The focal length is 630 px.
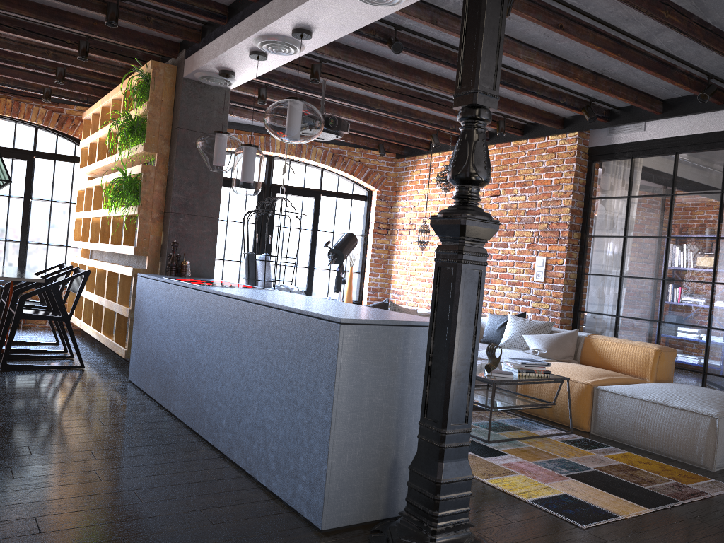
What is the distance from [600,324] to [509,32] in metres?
3.05

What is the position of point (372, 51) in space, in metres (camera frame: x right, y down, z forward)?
(0.08, -1.74, 4.88)

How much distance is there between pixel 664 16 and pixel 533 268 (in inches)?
128

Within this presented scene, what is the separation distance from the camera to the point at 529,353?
5.54 meters

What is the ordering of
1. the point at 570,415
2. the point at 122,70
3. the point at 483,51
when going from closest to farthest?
1. the point at 483,51
2. the point at 570,415
3. the point at 122,70

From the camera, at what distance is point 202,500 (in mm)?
2655

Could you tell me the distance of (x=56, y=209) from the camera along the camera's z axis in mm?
41077

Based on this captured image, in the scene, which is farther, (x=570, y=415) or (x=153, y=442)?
(x=570, y=415)

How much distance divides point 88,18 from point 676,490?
5.04m

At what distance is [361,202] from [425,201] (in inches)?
1512

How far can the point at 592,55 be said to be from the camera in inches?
179

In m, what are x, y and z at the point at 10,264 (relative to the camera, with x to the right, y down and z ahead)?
(-22.38, -0.69, 39.97)

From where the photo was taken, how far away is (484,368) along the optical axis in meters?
4.51

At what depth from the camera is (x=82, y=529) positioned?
7.49ft

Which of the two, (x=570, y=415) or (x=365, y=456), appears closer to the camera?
(x=365, y=456)

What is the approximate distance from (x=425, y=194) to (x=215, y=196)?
3.53 m

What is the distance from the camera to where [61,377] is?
4.76 metres

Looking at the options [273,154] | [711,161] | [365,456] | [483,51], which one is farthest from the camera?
[273,154]

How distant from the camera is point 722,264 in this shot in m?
5.14

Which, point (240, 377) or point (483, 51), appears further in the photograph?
point (240, 377)

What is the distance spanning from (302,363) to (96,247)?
4.28 m

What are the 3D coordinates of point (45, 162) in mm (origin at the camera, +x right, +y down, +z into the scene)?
(-20504, -7297, 40632)

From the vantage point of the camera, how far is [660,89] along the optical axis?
202 inches
